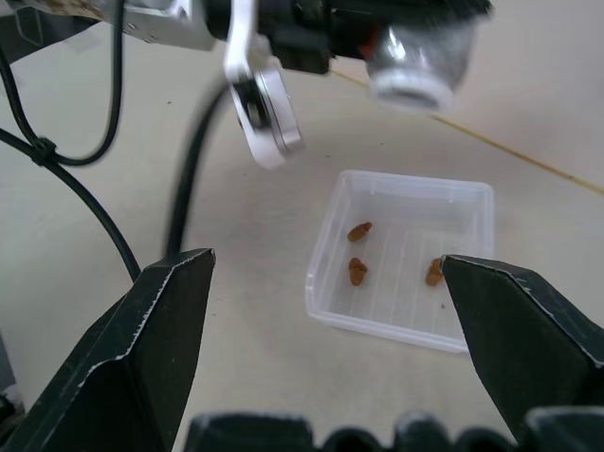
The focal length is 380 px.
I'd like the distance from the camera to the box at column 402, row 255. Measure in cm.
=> 26.3cm
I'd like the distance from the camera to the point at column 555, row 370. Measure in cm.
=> 6.4cm
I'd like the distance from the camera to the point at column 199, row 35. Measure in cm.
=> 20.0cm
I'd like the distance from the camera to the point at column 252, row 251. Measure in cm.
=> 28.1cm
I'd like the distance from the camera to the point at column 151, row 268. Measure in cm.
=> 7.6cm
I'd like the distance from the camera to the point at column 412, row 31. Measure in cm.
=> 14.8cm
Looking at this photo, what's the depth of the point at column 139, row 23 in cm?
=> 20.2cm
